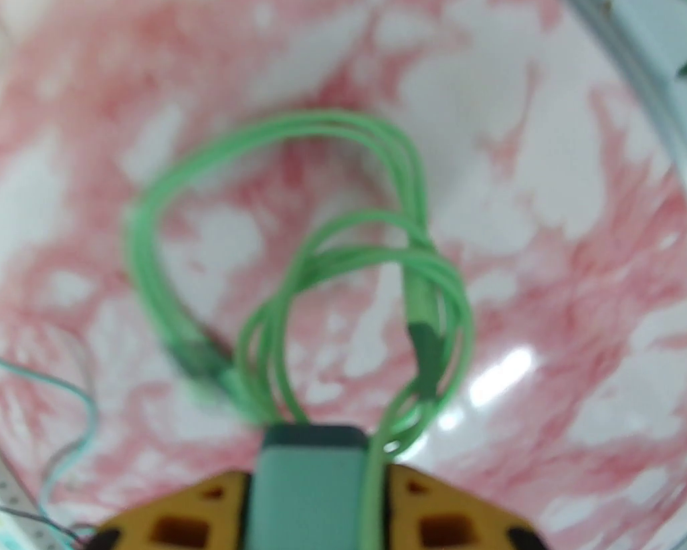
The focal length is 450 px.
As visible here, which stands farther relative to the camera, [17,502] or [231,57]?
[17,502]

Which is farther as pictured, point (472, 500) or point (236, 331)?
point (236, 331)

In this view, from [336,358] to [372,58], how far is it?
11.8cm

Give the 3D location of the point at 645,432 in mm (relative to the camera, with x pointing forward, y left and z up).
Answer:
(177, -158, -80)

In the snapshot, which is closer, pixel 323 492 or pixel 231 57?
pixel 323 492

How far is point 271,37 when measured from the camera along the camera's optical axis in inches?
6.13

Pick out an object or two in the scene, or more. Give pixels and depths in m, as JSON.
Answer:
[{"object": "teal plug", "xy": [306, 513], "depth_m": 0.073}]

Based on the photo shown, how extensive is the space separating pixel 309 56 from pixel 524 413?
0.566 feet

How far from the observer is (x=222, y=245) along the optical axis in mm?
173

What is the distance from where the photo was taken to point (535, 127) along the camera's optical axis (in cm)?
15.6

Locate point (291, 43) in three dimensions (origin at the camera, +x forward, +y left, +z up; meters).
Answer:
(0.156, 0.019, 0.090)

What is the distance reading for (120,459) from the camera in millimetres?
198

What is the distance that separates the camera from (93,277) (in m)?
0.179

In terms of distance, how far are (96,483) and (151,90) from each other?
21.0 centimetres

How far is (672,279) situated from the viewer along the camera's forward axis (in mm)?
162

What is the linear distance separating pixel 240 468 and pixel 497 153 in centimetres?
17.7

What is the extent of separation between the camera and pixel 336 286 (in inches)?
6.78

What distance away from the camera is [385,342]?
0.176 meters
